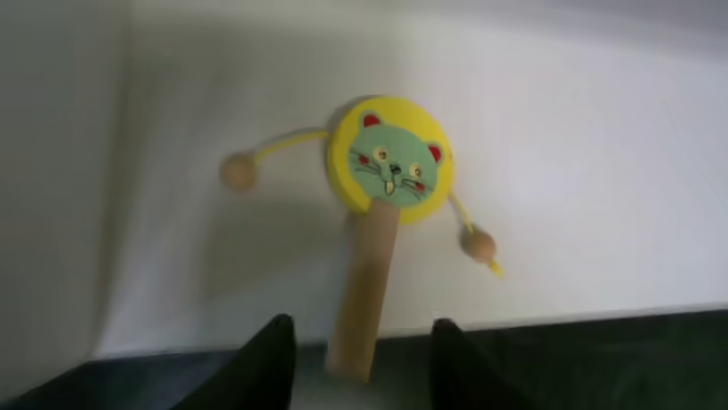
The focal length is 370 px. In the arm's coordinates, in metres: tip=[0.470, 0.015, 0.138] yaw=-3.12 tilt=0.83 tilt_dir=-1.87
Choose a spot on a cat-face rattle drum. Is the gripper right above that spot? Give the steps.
Cat-face rattle drum: at (387, 160)
Where the gripper would land: (332, 304)
Offset right in the picture ≈ 0.022 m
Offset up in the picture ≈ 0.062 m
Picture right, in the arm's axes = (cos(yaw), sin(yaw)) = (cos(-3.12), sin(-3.12)) = (-1.000, -0.022)
Picture up, in the arm's axes = (-sin(yaw), cos(yaw)) = (0.022, -1.000)
Move = offset right * picture right + offset up * picture up = 0.022 * (-1.000, -0.022) + 0.062 * (0.022, -1.000) = (-0.021, -0.062) m
New position = tip + move = (0.470, 0.015) + (-0.021, -0.062) = (0.449, -0.047) m
Distance to move = sqrt((-0.021)^2 + (-0.062)^2) = 0.065 m
Lined up (within 0.02 m)? 0.065 >= 0.02, so no
